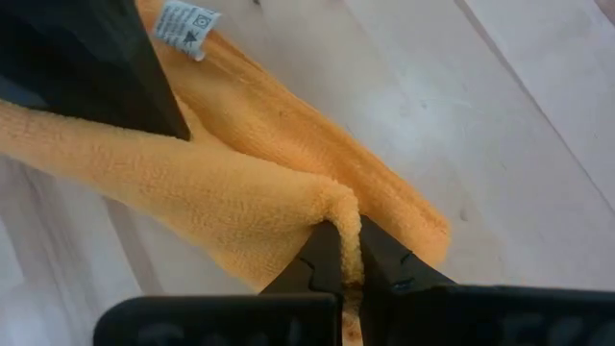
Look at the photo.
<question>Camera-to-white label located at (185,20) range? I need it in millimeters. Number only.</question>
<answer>122</answer>
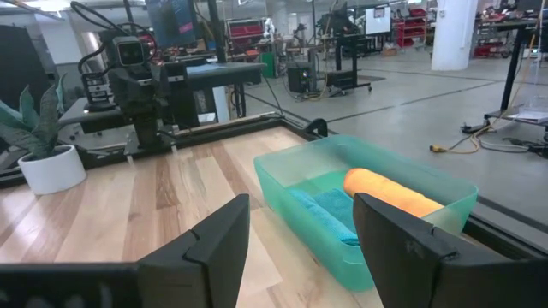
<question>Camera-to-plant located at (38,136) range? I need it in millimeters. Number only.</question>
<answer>561</answer>
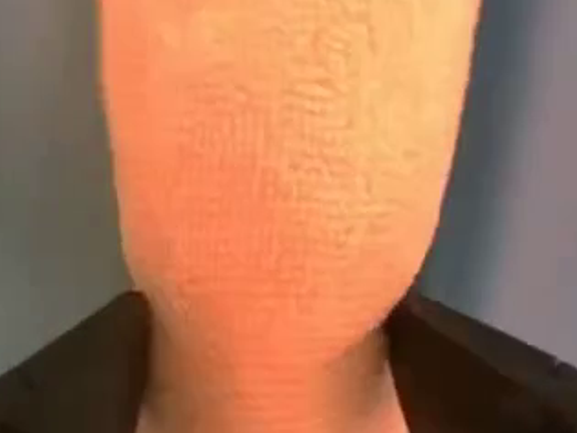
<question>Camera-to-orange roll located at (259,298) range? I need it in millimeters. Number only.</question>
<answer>92</answer>
